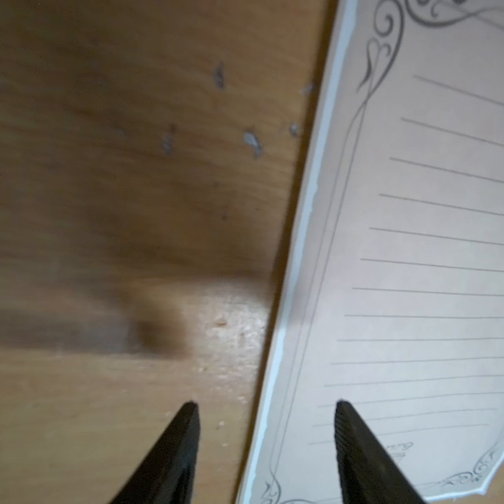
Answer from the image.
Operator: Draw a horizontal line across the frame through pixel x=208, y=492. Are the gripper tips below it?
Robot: no
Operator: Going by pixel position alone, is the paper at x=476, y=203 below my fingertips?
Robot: no
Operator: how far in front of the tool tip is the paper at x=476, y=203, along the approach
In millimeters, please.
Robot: ~48 mm
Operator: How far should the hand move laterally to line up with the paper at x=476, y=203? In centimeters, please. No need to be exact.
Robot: right 9 cm
